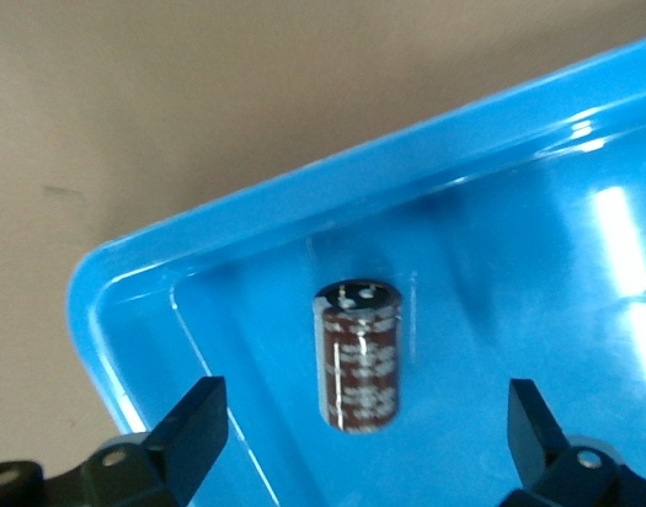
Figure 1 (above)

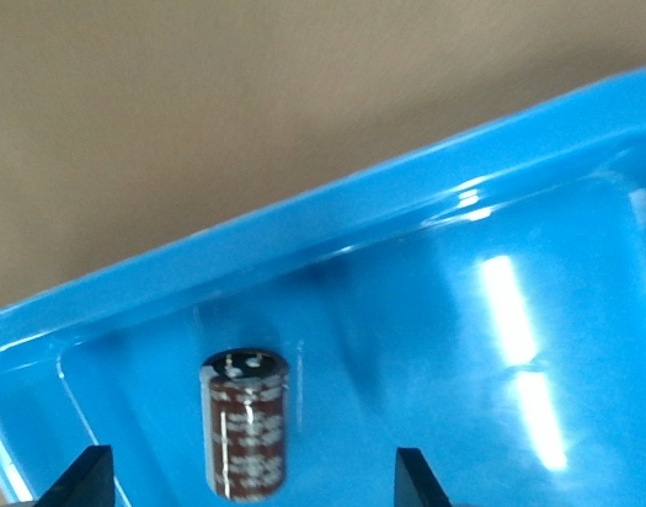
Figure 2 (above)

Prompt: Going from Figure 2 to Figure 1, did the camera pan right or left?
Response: Left.

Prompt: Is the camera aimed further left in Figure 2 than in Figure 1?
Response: No.

